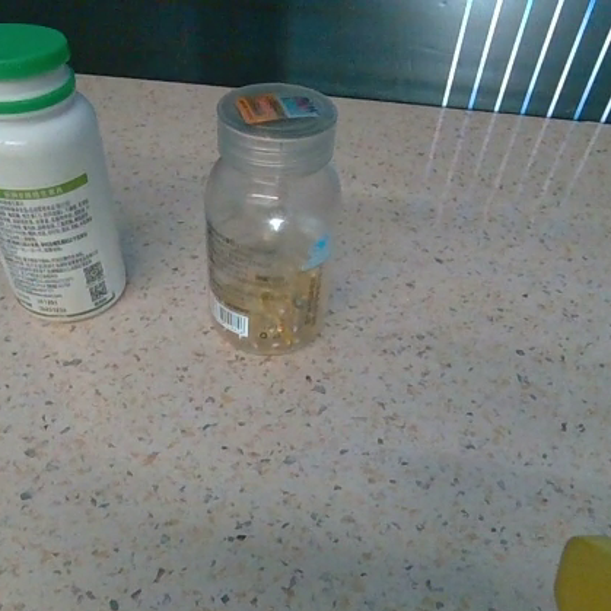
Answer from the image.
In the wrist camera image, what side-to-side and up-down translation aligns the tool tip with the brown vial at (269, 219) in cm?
0.0 centimetres left; 2.8 centimetres up
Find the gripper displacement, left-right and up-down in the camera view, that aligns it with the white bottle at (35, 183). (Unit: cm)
8.2 centimetres left; 3.9 centimetres up
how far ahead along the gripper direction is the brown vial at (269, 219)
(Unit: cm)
12.6 centimetres
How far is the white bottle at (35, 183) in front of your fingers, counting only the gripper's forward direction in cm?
13.6 centimetres
